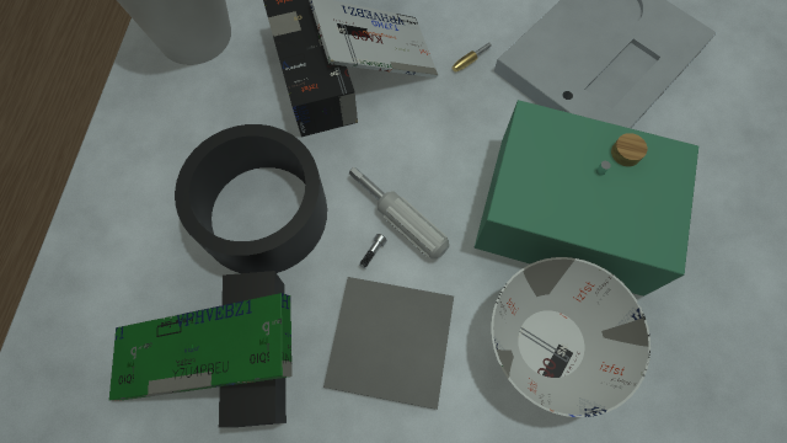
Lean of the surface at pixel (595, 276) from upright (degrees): 26 degrees
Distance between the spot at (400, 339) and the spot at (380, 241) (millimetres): 69 millimetres
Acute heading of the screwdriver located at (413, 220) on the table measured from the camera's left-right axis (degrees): 44 degrees
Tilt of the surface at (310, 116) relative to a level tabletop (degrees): 90 degrees
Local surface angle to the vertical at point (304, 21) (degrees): 90 degrees
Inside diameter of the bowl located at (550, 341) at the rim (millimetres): 92 millimetres
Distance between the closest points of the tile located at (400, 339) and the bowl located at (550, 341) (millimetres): 38 millimetres
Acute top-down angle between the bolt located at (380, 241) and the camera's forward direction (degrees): 32 degrees
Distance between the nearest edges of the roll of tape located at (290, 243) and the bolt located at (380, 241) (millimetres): 35 millimetres
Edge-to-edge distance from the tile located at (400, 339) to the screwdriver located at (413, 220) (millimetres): 23 millimetres
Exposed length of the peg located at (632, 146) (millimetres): 9 millimetres
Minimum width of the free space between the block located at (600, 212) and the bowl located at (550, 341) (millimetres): 5 millimetres
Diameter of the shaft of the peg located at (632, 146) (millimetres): 20 millimetres
